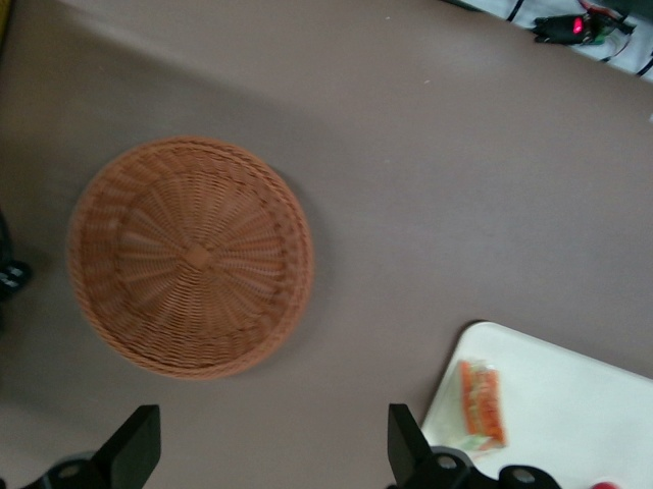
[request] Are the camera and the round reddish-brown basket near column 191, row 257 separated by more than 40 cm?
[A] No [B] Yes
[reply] [B] Yes
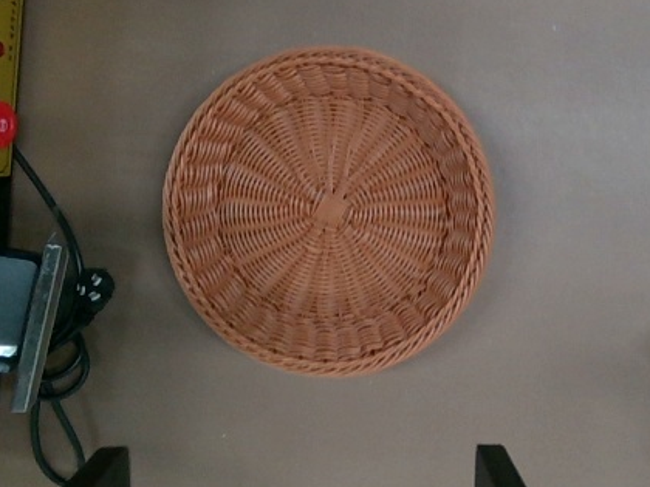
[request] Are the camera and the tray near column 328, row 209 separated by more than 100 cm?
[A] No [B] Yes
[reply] [A] No
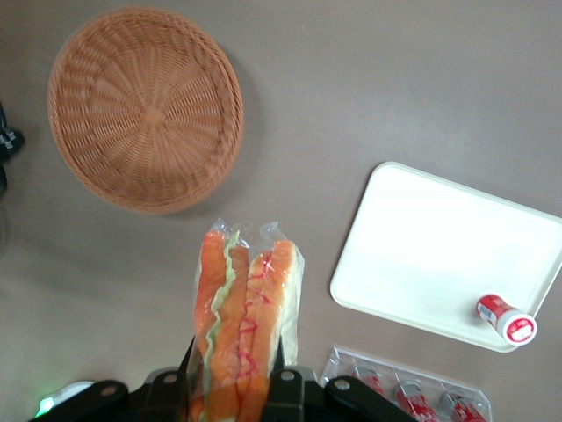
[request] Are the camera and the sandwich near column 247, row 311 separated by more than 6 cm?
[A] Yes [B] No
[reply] [A] Yes
